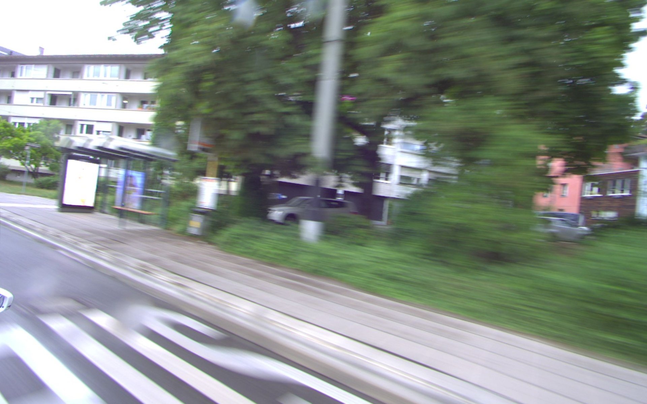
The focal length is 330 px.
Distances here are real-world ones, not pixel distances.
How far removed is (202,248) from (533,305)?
726cm

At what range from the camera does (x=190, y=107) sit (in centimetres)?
903

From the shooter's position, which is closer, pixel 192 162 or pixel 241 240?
pixel 241 240

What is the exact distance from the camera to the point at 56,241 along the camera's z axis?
311 inches

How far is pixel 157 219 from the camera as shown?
39.8ft

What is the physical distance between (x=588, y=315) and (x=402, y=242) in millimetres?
3789

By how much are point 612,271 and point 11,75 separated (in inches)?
2163

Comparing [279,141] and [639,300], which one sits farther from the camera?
[279,141]

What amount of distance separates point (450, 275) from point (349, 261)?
2111 mm

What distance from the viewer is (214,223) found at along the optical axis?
1064 cm

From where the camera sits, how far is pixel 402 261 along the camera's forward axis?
6.79 metres

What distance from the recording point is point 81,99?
1311 inches

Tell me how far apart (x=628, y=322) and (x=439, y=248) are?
316 cm

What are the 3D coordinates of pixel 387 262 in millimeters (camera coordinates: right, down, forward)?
(1297, 1035, 6959)

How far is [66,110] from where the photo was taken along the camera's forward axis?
33.7 metres

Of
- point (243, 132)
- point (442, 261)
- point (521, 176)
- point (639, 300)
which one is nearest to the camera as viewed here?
point (639, 300)

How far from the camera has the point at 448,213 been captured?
651 cm

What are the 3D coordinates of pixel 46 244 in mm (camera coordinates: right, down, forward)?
(-6758, 779, 8076)

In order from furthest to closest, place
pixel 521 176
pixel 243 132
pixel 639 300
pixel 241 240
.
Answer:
pixel 243 132
pixel 241 240
pixel 521 176
pixel 639 300

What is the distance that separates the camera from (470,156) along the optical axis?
8401 mm

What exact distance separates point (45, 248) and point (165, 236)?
2.86m

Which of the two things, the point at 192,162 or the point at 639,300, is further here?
the point at 192,162

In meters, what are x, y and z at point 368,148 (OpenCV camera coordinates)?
(1.74, -2.41, 13.37)
